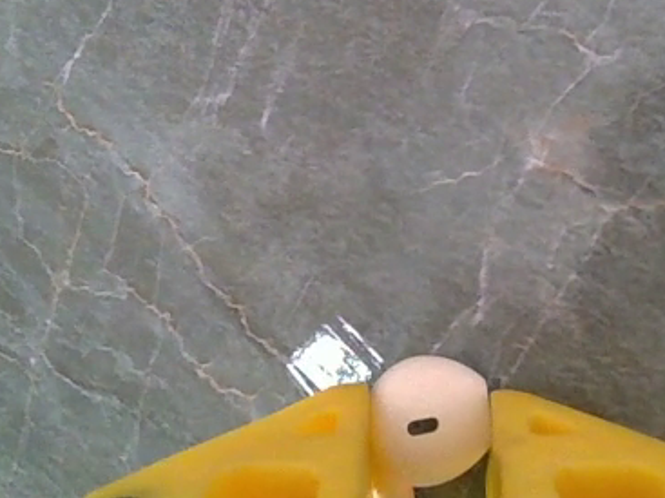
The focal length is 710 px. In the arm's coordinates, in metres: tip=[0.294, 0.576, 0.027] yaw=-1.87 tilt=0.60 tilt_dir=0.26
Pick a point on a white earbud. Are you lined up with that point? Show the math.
White earbud: pixel (432, 401)
Where the gripper would land if lowered vertically: (439, 421)
Gap right in the image: about 0.002 m
Gap up in the image: about 0.005 m
Image right, in the arm's axes = (cos(yaw), sin(yaw)) = (cos(-1.87), sin(-1.87)) = (-0.295, -0.956)
Image up, in the arm's axes = (-sin(yaw), cos(yaw)) = (0.956, -0.295)
Move = gap right * image right + gap up * image up = 0.002 * (-0.295, -0.956) + 0.005 * (0.956, -0.295) = (0.004, -0.003) m
Target = tip + move = (0.294, 0.576) + (0.004, -0.003) = (0.298, 0.573) m
Length of the move = sqrt(0.004^2 + (-0.003)^2) = 0.005 m
Lined up (within 0.02 m)? 0.005 < 0.02, so yes
